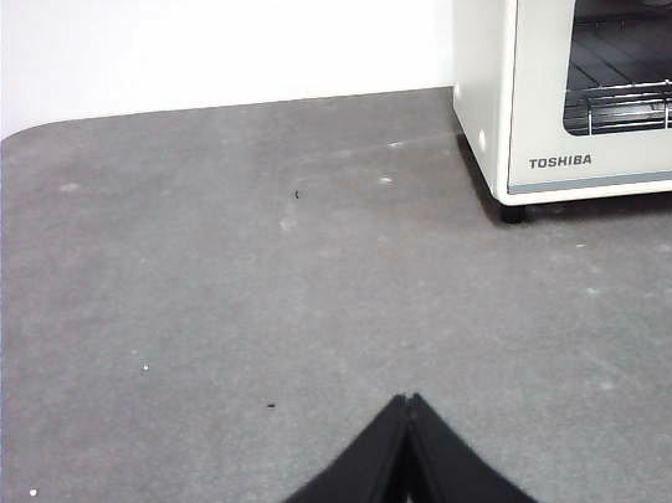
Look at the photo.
Q: Give the lateral move that would center the gripper on the toaster oven at 586,98.
A: 112 millimetres right.
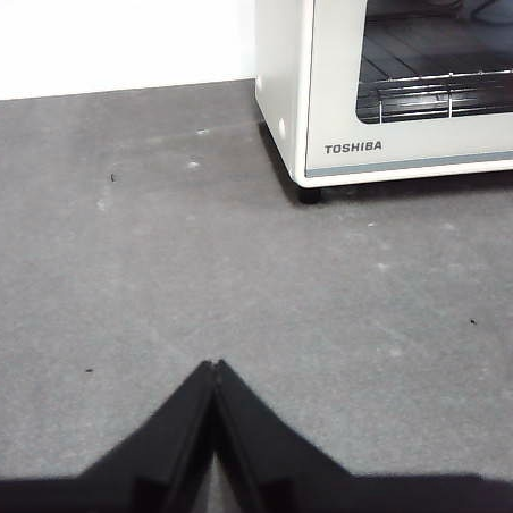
Q: Give the lateral move that would center the gripper on the toaster oven at 377,90.
A: 112 millimetres right.
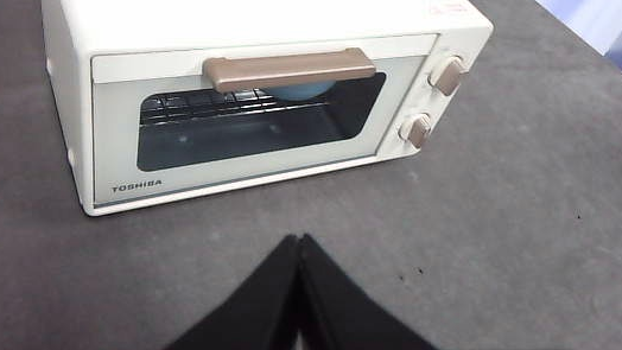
Q: Give the lateral move that would center the gripper on the toaster oven at 232,50.
A: 46 millimetres left.
